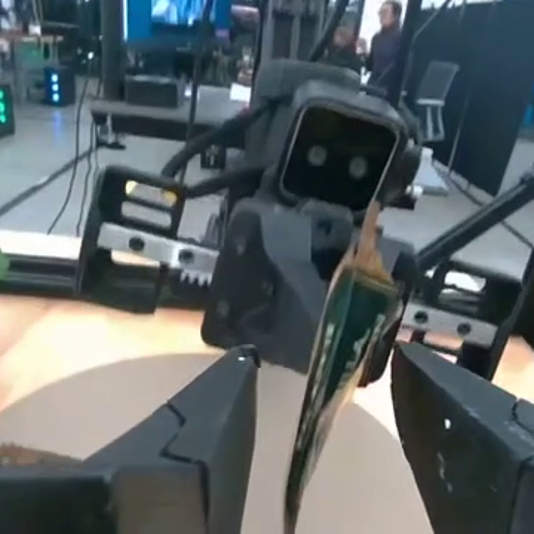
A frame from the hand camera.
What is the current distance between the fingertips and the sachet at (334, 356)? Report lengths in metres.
0.021 m

